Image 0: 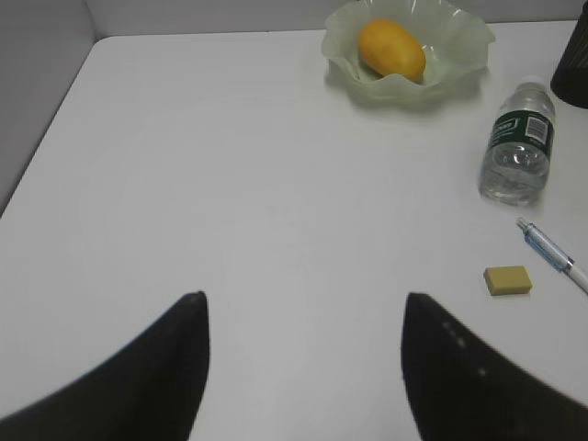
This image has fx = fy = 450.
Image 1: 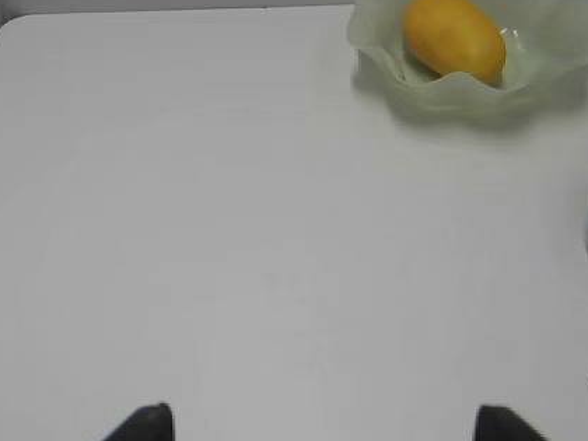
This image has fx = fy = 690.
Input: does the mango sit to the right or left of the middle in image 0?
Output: Right
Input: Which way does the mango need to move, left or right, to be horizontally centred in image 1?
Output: Left
